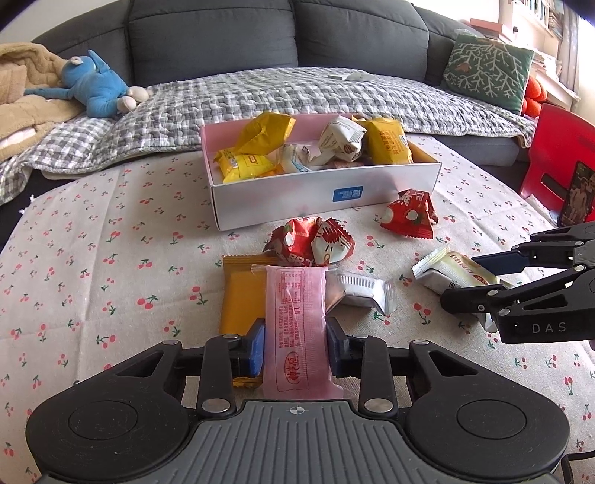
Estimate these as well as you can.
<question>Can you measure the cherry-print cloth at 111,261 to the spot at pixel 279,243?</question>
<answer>Around 16.3 centimetres</answer>
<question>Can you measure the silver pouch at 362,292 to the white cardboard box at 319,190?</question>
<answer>Around 11.8 centimetres</answer>
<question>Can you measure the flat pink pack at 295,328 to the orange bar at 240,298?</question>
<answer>Around 6.5 centimetres</answer>
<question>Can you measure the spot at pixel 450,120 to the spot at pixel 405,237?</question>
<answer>Around 45.9 centimetres</answer>
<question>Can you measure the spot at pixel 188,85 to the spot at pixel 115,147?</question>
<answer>Around 36.7 centimetres</answer>
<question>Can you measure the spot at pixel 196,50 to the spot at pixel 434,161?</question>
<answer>Around 79.7 centimetres</answer>
